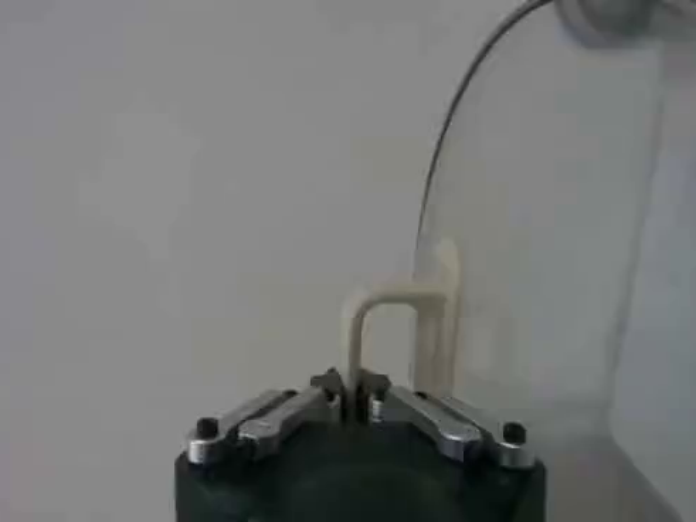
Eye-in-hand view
the surface at x=68, y=136 range from camera: 0.549m
sensor-to-surface at x=54, y=40 distance: 0.521m
the surface at x=366, y=27 z distance from camera: 0.515m
the surface at x=12, y=484 camera depth: 0.709m
the surface at x=12, y=484 to the surface at x=156, y=102 dist: 0.645m
